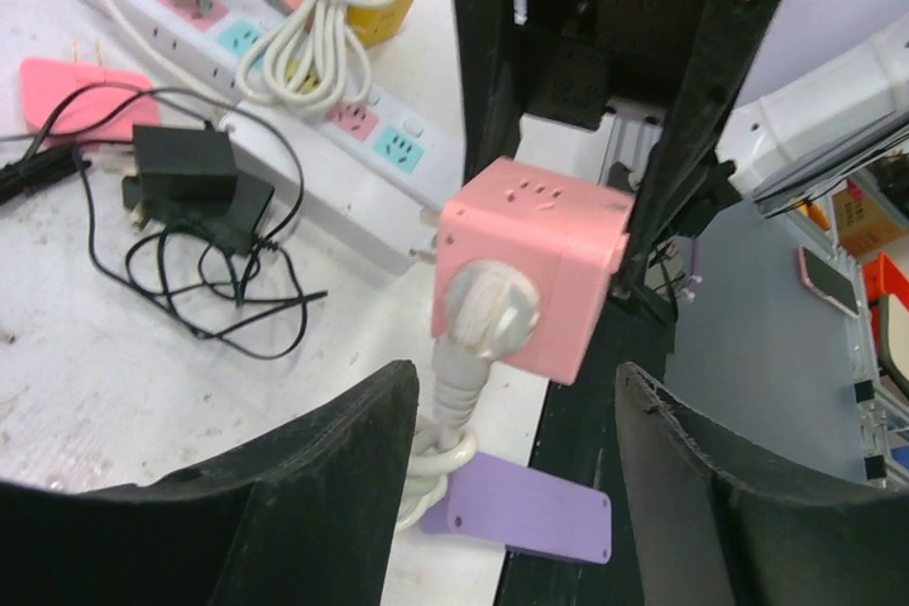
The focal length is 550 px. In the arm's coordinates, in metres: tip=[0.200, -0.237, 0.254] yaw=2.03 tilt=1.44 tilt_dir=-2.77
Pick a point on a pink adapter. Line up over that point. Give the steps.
Pink adapter: pixel (534, 219)
Where the gripper would land: (436, 416)
Gap right in the picture ≈ 0.007 m
Gap up in the picture ≈ 0.057 m
Picture right, in the arm's axes = (cos(yaw), sin(yaw)) = (cos(2.03), sin(2.03)) = (-0.443, 0.896)
Picture up, in the arm's axes = (-sin(yaw), cos(yaw)) = (-0.896, -0.443)
Move = gap right × picture right + gap up × picture up = 0.007 × (-0.443, 0.896) + 0.057 × (-0.896, -0.443) = (-0.054, -0.019) m
New position = tip + move = (0.200, -0.237) + (-0.054, -0.019) = (0.146, -0.256) m
Distance to move = √((-0.054)² + (-0.019)²) = 0.057 m
Lined up already (within 0.02 m)? 0.057 ≥ 0.02, so no
